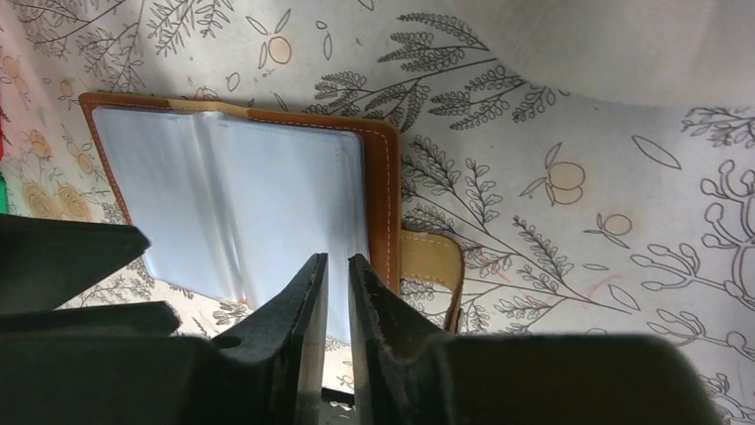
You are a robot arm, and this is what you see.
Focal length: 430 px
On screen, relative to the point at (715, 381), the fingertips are higher.
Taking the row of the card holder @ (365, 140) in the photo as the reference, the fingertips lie below it.
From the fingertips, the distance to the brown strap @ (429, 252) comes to 34 mm.
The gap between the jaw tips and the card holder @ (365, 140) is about 43 mm.
